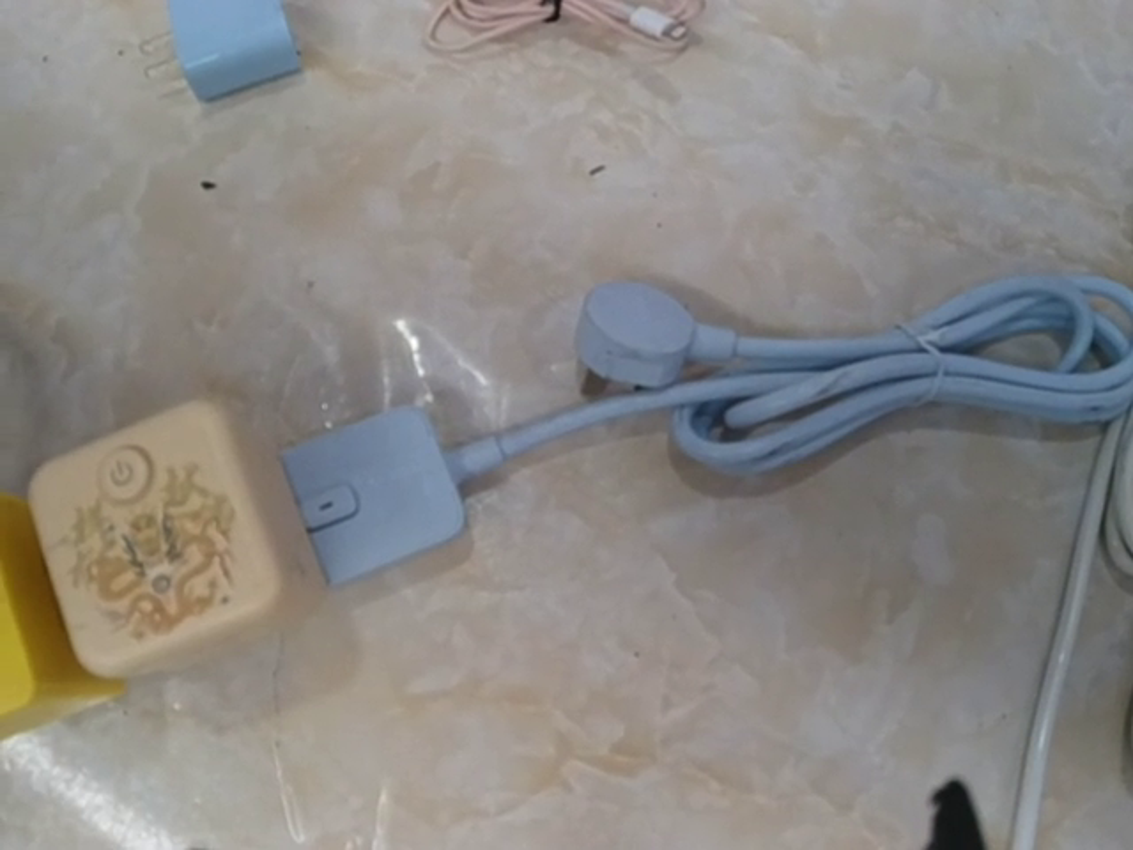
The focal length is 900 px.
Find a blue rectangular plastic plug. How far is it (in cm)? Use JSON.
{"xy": [372, 482], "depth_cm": 26.6}
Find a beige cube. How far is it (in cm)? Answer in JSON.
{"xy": [174, 540], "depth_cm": 20.3}
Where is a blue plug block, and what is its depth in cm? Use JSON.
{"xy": [234, 43], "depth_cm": 30.2}
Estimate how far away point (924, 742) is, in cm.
28.5
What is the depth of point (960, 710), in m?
0.288
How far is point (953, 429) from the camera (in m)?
0.310
